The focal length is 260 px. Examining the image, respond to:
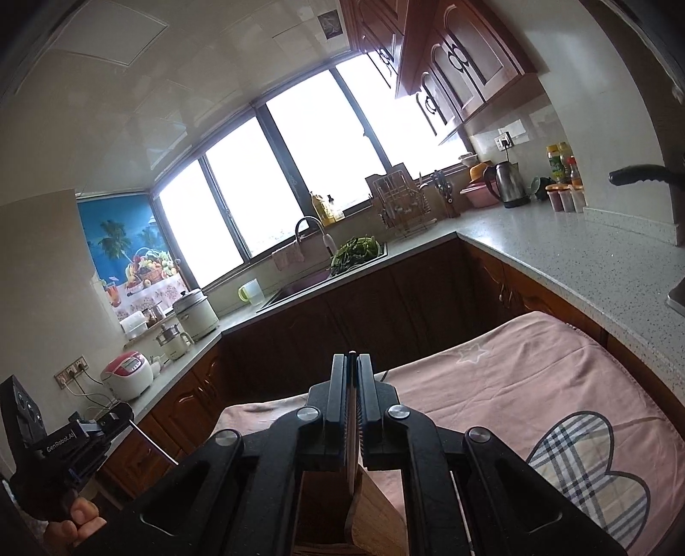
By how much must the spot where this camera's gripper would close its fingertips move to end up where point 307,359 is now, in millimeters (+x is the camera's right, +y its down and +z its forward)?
(-229, 337, 1312)

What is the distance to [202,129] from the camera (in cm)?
163.1

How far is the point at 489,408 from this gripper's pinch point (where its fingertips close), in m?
0.29

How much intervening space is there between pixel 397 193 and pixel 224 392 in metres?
1.52

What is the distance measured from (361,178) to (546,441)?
1.89 m

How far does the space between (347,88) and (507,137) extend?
123.2cm

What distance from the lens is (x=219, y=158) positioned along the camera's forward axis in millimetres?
1865

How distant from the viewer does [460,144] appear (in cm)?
158.0

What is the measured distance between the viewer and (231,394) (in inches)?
53.02

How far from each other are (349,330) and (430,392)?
0.96m

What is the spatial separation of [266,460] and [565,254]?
26.00 inches

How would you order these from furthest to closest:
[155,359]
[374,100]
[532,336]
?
[374,100], [155,359], [532,336]

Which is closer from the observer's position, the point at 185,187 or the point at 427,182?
the point at 427,182

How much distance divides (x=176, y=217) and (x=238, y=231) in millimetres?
744

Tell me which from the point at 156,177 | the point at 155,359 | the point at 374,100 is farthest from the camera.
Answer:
the point at 156,177

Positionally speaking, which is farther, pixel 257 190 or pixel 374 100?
pixel 257 190

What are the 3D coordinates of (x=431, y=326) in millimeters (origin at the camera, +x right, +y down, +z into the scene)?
(424, 167, 1286)

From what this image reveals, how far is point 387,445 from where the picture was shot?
72 millimetres

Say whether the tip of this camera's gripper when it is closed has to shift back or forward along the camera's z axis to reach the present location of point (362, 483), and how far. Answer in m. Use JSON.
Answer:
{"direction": "forward", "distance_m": 0.037}

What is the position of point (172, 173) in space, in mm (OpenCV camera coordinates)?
(-1640, -1115, 1871)

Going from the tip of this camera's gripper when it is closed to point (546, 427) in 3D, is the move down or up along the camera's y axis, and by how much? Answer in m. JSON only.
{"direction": "down", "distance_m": 0.126}

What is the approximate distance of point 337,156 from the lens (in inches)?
69.84

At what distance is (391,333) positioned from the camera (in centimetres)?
133.0

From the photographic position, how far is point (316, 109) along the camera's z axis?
1.67 m

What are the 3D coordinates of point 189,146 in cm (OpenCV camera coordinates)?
(-140.6, -129.8, 174.9)

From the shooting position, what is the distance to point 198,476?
53mm
